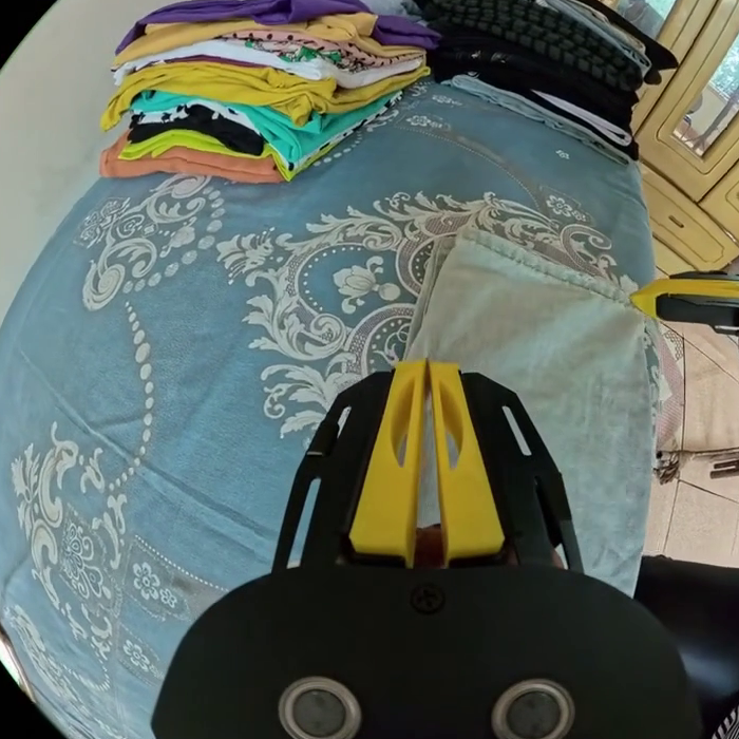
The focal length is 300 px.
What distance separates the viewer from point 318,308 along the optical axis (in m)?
0.313

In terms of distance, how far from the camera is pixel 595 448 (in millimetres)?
239

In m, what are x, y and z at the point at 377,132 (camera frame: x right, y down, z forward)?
(-0.006, -0.412, 0.427)

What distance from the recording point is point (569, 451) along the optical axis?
243 mm

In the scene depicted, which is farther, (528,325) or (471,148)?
(471,148)

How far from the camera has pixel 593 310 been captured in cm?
28.8

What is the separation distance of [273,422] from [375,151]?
42.6 cm

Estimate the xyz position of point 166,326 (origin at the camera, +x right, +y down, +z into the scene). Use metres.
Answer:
(-0.250, -0.052, 0.321)

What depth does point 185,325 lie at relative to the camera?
319mm

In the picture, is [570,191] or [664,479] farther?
[664,479]

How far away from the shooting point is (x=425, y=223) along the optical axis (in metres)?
0.346

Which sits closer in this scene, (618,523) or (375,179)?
(618,523)

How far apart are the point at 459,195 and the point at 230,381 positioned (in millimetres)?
373

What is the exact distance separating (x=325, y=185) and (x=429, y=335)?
27.4 cm

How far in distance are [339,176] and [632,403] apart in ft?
1.617

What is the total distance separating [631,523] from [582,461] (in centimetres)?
9.7

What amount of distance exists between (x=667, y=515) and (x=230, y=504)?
1.507m

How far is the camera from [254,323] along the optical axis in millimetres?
311

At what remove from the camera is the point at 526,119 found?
0.462 metres

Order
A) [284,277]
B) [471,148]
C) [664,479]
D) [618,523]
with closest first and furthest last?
1. [618,523]
2. [284,277]
3. [471,148]
4. [664,479]

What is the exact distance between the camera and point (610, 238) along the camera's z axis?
33.4 cm

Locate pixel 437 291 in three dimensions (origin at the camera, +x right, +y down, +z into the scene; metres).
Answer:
(0.072, -0.085, 0.308)

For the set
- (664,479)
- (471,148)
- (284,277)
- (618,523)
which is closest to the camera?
(618,523)
